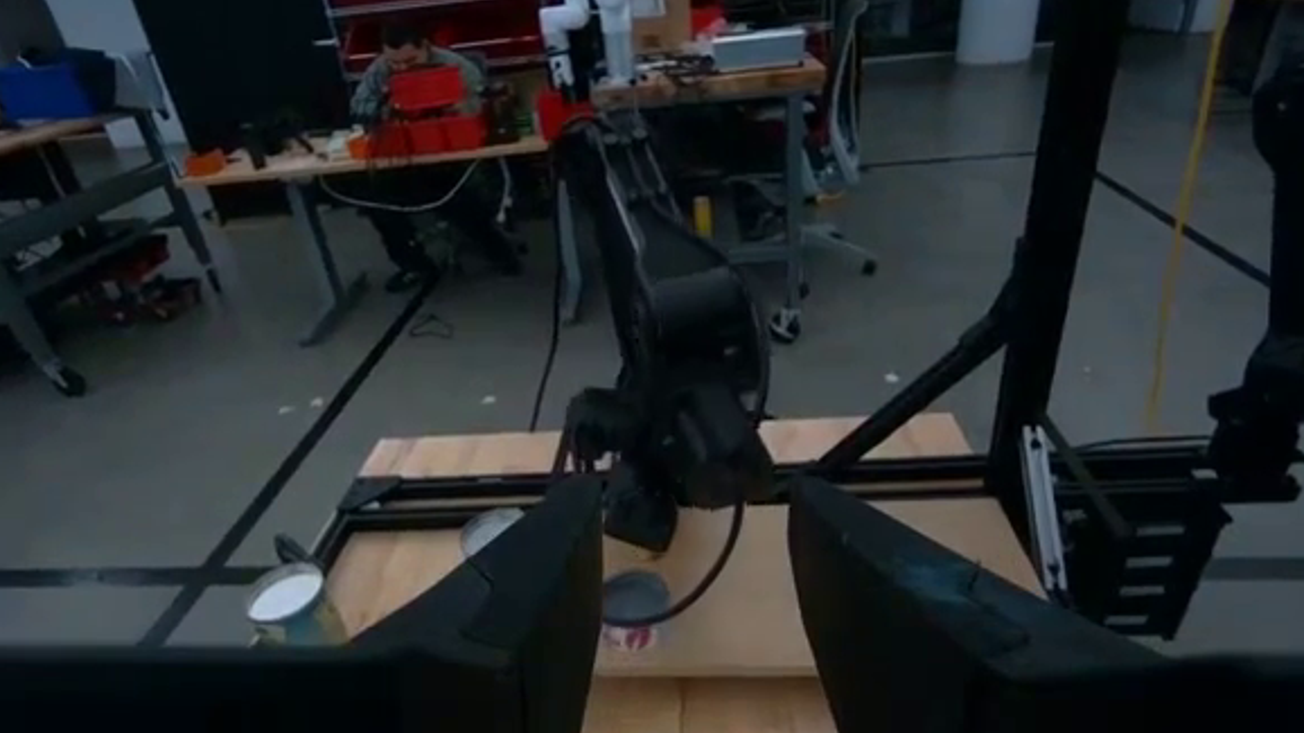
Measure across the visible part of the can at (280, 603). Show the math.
Physical span ≈ 7.0 cm
Endpoints: (247, 603), (330, 603)
Span in the image = 330 - 247 = 83 px
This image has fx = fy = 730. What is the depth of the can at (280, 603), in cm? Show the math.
Distance from the camera = focal length * physical span / span in the image = 730 * 7.0 / 83 = 61.6 cm
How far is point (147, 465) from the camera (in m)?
2.61
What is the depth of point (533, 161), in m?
3.42
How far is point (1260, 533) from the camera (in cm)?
180.6
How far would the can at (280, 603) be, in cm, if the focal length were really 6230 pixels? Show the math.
Distance from the camera = focal length * physical span / span in the image = 6230 * 7.0 / 83 = 525.4 cm
